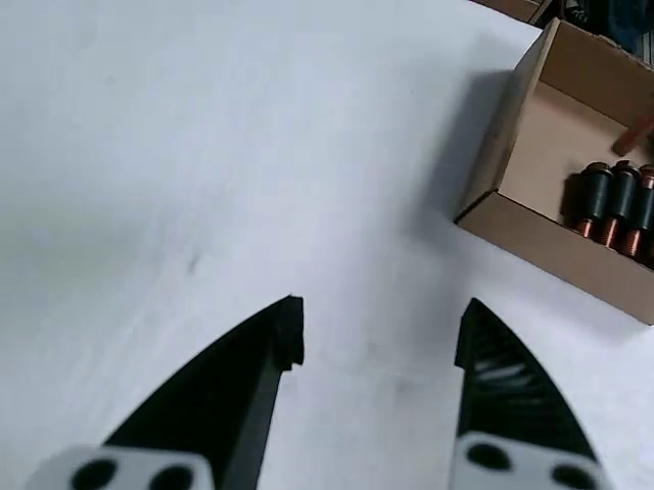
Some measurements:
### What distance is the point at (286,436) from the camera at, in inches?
9.5 inches

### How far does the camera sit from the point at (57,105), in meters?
0.288 meters

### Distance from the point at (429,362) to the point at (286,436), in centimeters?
9.1 centimeters

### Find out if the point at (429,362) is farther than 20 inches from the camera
no

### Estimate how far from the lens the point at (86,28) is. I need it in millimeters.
313 millimeters

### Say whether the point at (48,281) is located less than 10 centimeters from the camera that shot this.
no

